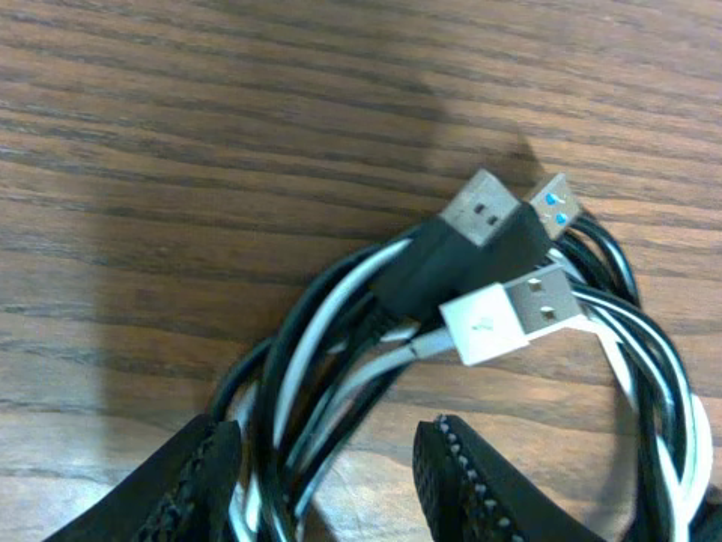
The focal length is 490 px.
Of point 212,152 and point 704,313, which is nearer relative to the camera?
point 212,152

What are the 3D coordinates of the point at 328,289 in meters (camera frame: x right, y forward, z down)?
(-0.008, 0.114, 0.004)

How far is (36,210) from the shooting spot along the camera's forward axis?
0.329ft

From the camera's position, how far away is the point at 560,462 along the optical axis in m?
0.143

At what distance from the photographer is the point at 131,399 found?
108mm

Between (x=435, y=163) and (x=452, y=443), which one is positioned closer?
(x=452, y=443)

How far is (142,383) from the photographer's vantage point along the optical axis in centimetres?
10.8

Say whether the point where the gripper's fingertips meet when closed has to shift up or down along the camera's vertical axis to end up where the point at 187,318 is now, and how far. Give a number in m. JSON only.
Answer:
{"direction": "up", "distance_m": 0.023}

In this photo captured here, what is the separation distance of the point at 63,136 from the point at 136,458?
7.4cm

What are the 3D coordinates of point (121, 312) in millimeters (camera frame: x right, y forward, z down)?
(-54, 106, 9)

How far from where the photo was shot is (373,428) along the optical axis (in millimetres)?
126

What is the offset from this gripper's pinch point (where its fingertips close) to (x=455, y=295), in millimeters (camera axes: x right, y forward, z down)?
(27, 9, -29)

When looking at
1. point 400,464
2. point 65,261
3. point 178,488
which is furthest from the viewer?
point 400,464

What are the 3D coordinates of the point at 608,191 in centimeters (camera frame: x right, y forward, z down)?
(7.1, 14.5, -2.3)

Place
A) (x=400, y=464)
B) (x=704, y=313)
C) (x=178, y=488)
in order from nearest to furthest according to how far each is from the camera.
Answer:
(x=178, y=488), (x=400, y=464), (x=704, y=313)

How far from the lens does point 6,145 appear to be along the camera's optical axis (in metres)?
0.098

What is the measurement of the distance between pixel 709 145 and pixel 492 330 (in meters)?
0.110

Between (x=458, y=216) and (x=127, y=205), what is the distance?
2.83 inches

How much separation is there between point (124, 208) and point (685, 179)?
0.159 metres

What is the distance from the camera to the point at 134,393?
10.8 cm

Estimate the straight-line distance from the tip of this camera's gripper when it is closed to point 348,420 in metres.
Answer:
0.018

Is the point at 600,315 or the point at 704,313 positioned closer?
the point at 600,315

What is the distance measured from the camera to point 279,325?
0.117 m

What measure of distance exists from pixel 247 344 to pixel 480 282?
0.181 ft

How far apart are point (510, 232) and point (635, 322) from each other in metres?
0.051

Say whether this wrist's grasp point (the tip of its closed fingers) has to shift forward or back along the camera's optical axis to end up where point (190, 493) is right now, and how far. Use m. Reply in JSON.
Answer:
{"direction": "back", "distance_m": 0.021}

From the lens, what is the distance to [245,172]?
11.4cm
